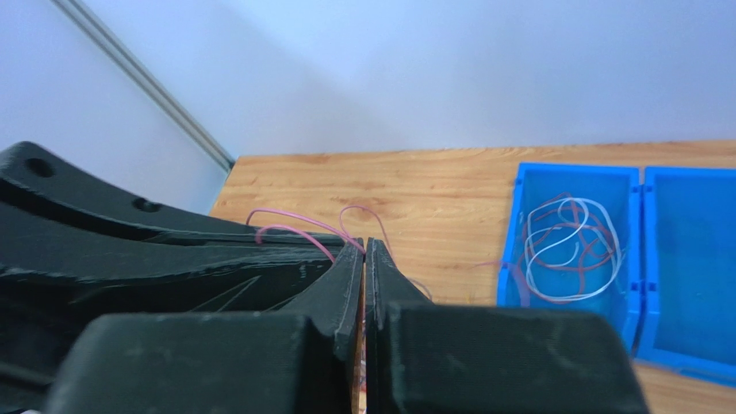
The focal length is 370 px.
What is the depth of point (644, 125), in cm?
59.8
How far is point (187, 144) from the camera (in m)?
0.921
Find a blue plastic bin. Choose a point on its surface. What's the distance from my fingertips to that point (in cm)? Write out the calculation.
Where the fingertips would meet: at (361, 248), depth ≈ 14.9 cm
Blue plastic bin: at (688, 325), depth ≈ 46.8 cm
Ahead = object depth − fingertip depth = 46.8 − 14.9 = 31.9 cm
Right of the fingertips ≈ 41.6 cm
Down from the fingertips ≈ 13.6 cm
Straight-line distance = √(ahead² + right² + down²) = √(31.9² + 41.6² + 13.6²) = 54.2 cm
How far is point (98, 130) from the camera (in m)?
0.737
